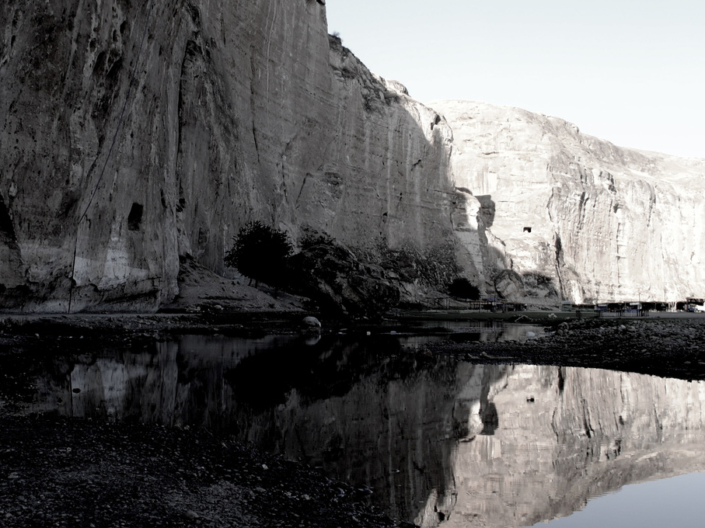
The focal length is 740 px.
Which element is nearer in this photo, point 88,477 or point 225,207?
point 88,477

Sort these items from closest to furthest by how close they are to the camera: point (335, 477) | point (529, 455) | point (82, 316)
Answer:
point (335, 477)
point (529, 455)
point (82, 316)

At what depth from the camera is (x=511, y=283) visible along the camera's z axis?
3081 inches

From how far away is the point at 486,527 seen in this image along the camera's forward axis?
6915 mm

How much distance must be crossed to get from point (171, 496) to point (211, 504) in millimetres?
329

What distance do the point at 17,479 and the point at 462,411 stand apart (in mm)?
8552

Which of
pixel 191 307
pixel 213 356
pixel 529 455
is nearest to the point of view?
pixel 529 455

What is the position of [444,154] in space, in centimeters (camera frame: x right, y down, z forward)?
(935, -1134, 7638)

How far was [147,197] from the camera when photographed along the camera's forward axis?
30.0 m

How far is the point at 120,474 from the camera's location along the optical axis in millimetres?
6329

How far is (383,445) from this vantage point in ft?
32.7

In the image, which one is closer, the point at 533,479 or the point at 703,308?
the point at 533,479

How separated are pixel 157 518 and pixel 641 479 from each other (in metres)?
6.26

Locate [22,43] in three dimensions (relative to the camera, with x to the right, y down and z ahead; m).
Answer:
(-8.74, -5.85, 18.52)

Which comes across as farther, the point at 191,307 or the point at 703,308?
the point at 703,308

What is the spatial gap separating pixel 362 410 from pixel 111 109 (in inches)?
651

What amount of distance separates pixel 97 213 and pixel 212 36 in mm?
24584

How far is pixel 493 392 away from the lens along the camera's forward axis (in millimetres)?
15311

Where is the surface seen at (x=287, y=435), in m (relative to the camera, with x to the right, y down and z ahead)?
(-0.90, 2.31, 10.06)

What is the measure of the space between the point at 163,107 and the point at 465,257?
47015 millimetres

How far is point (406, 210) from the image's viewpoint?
231 feet

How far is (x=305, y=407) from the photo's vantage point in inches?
490

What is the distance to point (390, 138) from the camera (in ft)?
226
